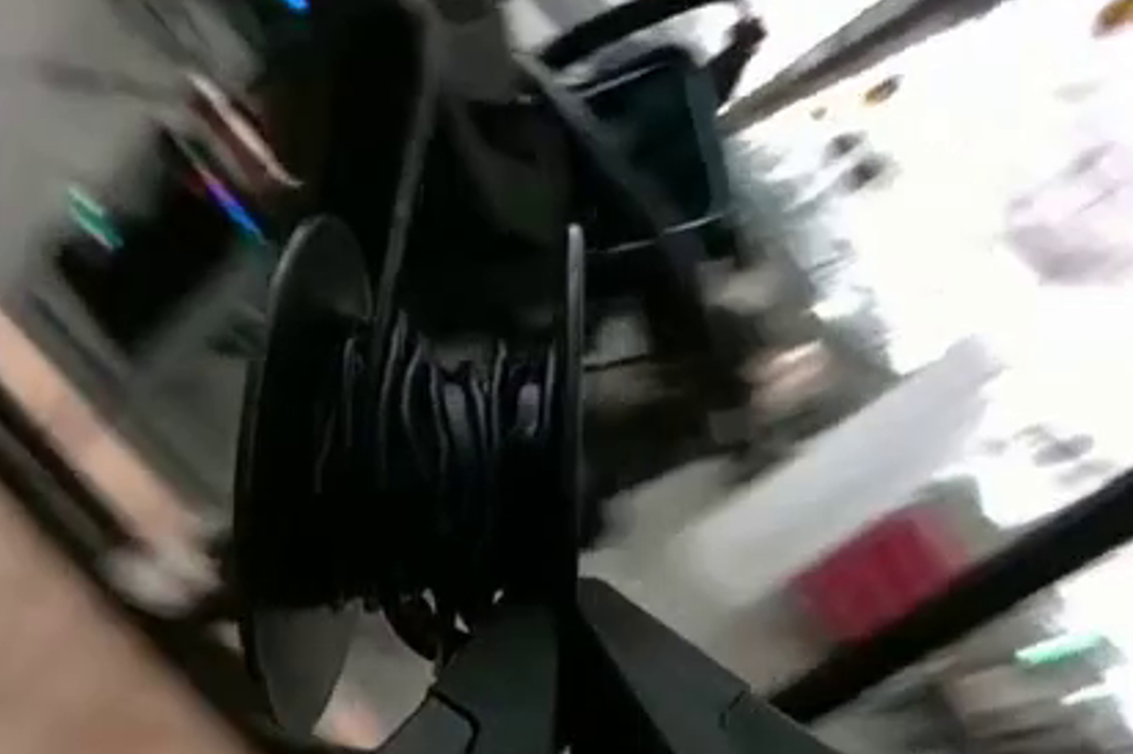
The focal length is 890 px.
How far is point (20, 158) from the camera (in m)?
2.764
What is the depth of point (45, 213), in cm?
267.2
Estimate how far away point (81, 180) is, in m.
2.984
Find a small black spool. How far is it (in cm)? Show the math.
Pixel: (405, 488)
Opposite edges: (239, 470), (577, 484)
Size in the image = sqrt((577 - 239)^2 + (484 - 470)^2) = 338 px
Real size ≈ 4.1 cm
Distance = focal length * real size / size in the image = 890 * 4.1 / 338 = 10.8 cm
